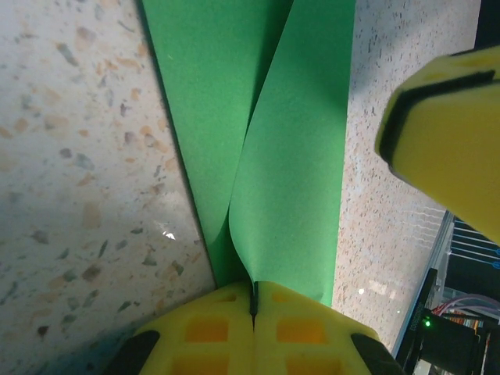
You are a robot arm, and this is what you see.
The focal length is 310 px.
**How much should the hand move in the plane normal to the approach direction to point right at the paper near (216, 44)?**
left 0.009 meters, then up 0.070 meters

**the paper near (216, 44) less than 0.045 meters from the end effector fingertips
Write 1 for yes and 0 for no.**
0

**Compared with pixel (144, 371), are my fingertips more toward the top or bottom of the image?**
top

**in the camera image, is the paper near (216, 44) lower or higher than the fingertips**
higher

